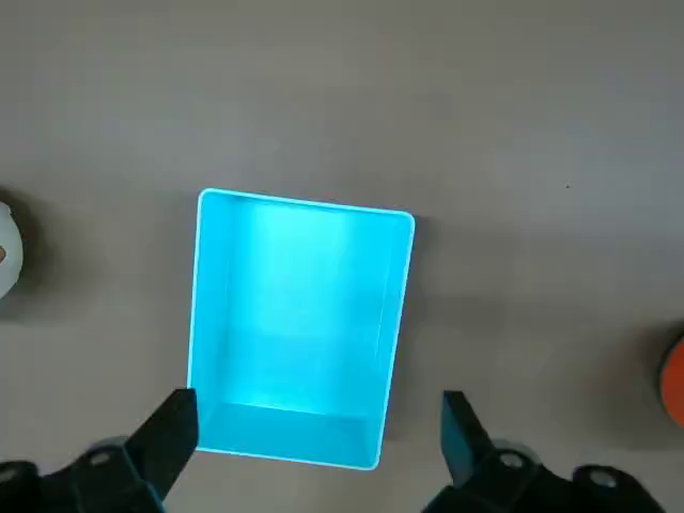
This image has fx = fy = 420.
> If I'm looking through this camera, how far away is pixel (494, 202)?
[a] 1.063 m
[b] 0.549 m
[b]
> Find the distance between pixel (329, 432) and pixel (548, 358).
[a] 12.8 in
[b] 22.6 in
[a]
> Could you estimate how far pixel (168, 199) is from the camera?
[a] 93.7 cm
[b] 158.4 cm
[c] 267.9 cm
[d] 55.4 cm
[d]
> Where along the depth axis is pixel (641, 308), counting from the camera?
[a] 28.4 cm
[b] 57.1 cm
[b]
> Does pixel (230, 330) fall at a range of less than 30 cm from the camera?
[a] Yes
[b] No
[b]
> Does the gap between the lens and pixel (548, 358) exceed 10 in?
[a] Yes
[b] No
[a]
